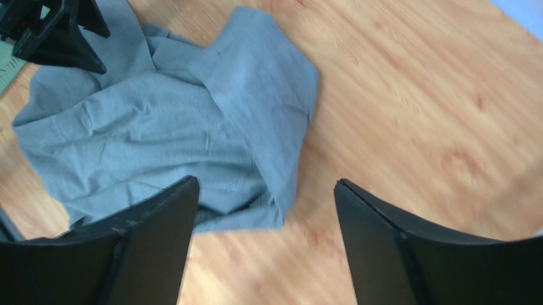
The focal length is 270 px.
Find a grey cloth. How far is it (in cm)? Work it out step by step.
Position in the image: (193, 110)
Edge pixels: (24, 108), (308, 124)
Size in the image = √((308 - 24)² + (124 - 108)²) = 284 px
Real size ≈ 38.1 cm
Depth = focal length × real size / size in the image = 270 × 38.1 / 284 = 36.2 cm
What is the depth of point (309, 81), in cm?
34.1
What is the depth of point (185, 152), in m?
0.358
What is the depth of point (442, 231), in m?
0.076
